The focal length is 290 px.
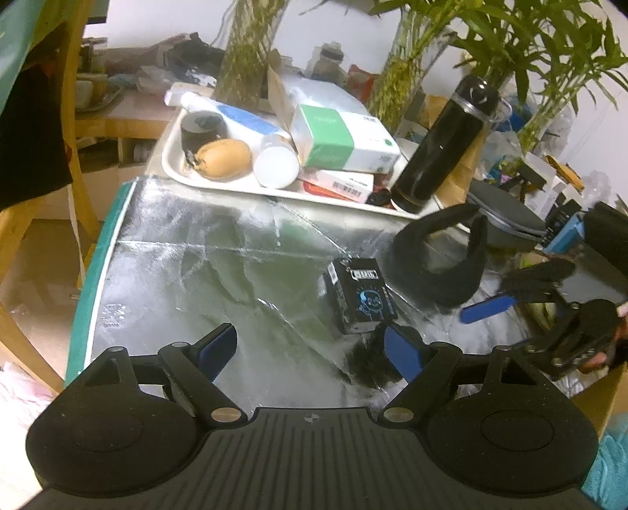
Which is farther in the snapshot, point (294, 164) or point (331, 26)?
point (331, 26)

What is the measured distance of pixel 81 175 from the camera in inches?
18.03

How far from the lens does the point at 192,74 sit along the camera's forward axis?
50.9 cm

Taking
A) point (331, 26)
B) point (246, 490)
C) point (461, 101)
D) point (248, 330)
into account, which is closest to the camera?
point (246, 490)

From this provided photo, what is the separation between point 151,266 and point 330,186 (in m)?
0.247

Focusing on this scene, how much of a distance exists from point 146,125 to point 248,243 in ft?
1.538

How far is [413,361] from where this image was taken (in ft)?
0.348

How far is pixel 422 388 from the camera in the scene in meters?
0.069

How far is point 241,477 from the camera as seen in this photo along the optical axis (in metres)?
0.040

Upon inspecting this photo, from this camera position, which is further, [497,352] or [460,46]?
[460,46]

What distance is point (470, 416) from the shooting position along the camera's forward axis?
0.053 metres

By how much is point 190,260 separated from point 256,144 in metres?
0.175

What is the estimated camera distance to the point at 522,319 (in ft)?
1.287

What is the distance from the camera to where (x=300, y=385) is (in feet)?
0.715

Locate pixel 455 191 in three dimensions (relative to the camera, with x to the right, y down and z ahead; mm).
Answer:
(252, -121, 457)

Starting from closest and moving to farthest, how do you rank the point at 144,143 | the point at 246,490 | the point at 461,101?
the point at 246,490, the point at 461,101, the point at 144,143

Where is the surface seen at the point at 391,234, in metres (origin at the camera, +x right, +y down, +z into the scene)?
(0.110, -0.036, 0.388)

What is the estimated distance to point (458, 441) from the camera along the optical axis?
0.151ft

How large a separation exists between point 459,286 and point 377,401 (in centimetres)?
18.1

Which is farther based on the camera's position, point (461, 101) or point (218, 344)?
point (461, 101)

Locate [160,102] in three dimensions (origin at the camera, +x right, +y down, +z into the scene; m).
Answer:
(-0.361, -0.379, 0.554)

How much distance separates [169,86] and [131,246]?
45.3 centimetres

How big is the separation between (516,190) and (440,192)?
291mm
